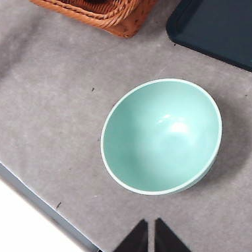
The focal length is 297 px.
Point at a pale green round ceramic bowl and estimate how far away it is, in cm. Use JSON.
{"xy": [162, 136], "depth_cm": 33.3}
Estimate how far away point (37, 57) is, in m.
0.458
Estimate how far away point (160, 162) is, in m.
0.324
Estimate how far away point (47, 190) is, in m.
0.369
